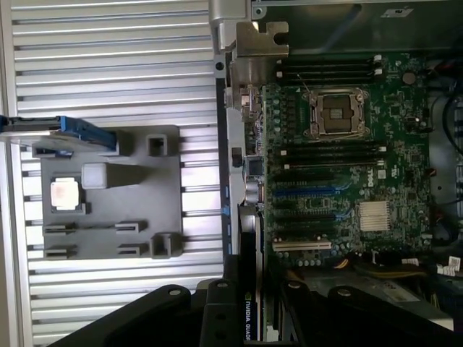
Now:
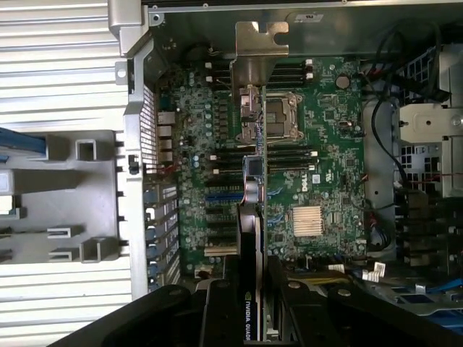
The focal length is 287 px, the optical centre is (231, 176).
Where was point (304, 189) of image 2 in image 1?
[370, 185]
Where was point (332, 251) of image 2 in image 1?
[397, 245]
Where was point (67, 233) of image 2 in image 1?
[135, 228]
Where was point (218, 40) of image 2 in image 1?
[297, 35]
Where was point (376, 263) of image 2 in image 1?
[451, 257]
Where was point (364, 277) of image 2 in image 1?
[439, 272]
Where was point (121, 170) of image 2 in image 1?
[183, 165]
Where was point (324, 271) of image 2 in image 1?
[396, 265]
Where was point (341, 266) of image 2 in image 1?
[415, 260]
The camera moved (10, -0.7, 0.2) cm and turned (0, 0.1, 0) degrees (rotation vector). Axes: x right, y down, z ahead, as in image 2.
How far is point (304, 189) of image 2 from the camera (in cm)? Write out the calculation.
In image 1: (370, 185)
Lens distortion: small
Corrected for the turn = (370, 185) rotated by (0, -0.1, 0) degrees = (369, 185)
Disparity in x = 369 − 304 = 65 px
Pixels from centre = 369 − 231 = 138 px
Depth = (focal length × move right − pixels from centre × move ahead) ÷ disparity = (287 × 10 − 138 × 0.2) ÷ 65 = (2870 − 27.6) ÷ 65 = 2842.4 ÷ 65 = 43.7 cm
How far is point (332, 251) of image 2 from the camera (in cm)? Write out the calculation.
In image 1: (397, 245)
Lens distortion: small
Corrected for the turn = (397, 245) rotated by (0, -0.1, 0) degrees = (396, 245)
Disparity in x = 396 − 332 = 64 px
Pixels from centre = 396 − 231 = 165 px
Depth = (focal length × move right − pixels from centre × move ahead) ÷ disparity = (287 × 10 − 165 × 0.2) ÷ 64 = (2870 − 33) ÷ 64 = 2837 ÷ 64 = 44.3 cm
